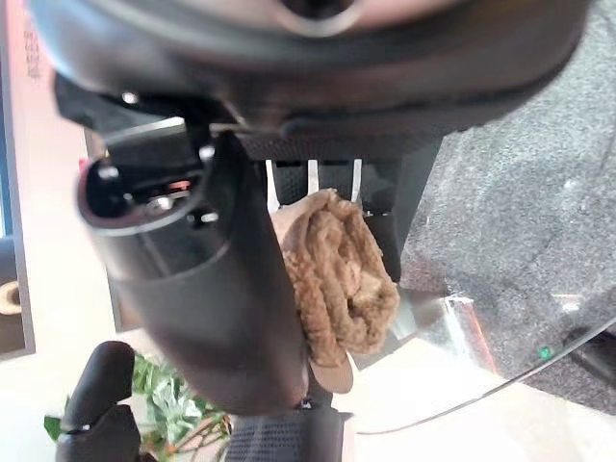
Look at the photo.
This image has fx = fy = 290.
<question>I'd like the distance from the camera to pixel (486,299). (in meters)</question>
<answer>0.573 m</answer>
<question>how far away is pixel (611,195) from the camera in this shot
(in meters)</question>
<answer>0.422 m</answer>
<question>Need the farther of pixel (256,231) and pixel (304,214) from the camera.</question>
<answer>Pixel (304,214)</answer>
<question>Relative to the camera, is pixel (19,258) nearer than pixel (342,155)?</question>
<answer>Nope</answer>
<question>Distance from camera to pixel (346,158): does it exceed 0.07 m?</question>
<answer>Yep</answer>
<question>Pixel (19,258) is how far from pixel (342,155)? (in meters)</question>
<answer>1.610 m</answer>
